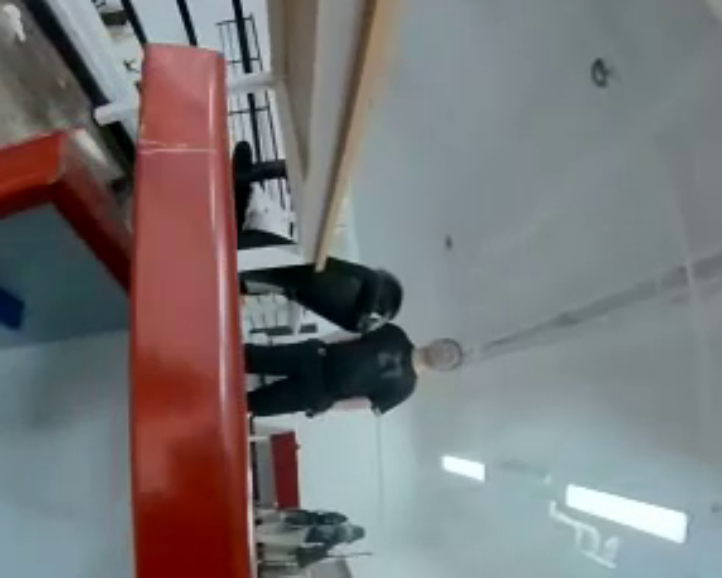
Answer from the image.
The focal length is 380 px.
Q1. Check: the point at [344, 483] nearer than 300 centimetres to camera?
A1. No

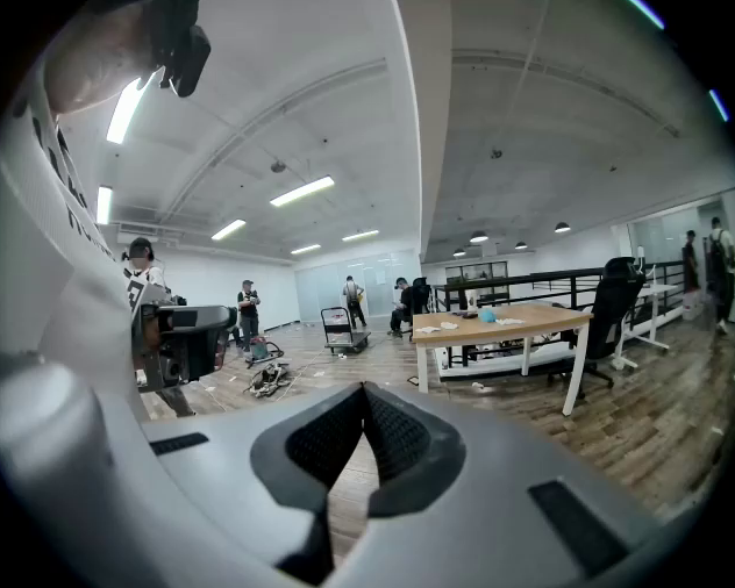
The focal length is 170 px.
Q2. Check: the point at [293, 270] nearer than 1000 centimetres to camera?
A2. Yes

